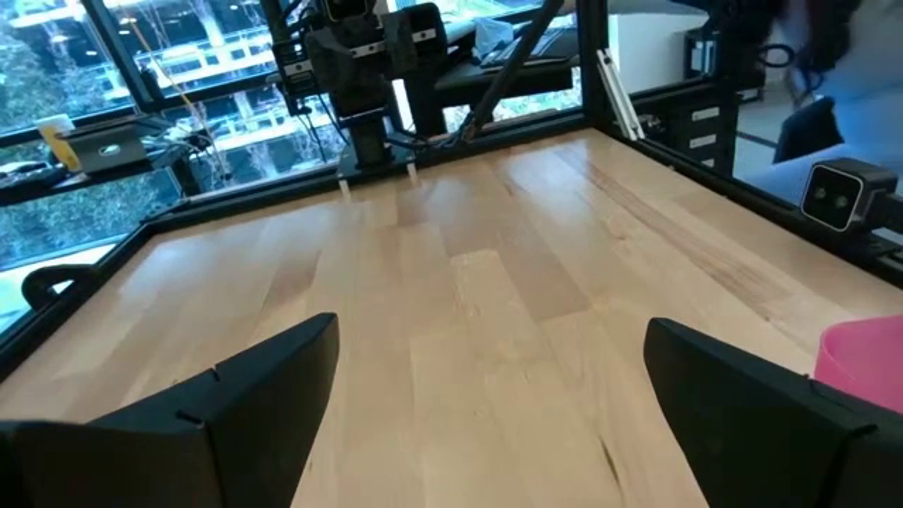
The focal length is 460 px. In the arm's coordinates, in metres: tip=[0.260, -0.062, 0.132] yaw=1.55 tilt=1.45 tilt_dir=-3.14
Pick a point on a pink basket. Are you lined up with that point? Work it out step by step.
Pink basket: at (861, 353)
Spot straight below the gripper: below the image
Offset right in the image ≈ 0.149 m
Offset up in the image ≈ 0.064 m
Image right, in the arm's axes = (cos(yaw), sin(yaw)) = (cos(1.55), sin(1.55)) = (0.021, 1.000)
Image up, in the arm's axes = (-sin(yaw), cos(yaw)) = (-1.000, 0.021)
Move = offset right × image right + offset up × image up = 0.149 × (0.021, 1.000) + 0.064 × (-1.000, 0.021) = (-0.061, 0.150) m
New position = tip + move = (0.260, -0.062) + (-0.061, 0.150) = (0.199, 0.088) m
Distance to move = √((-0.061)² + 0.150²) = 0.162 m
Lined up (within 0.02 m)? 0.162 ≥ 0.02, so no
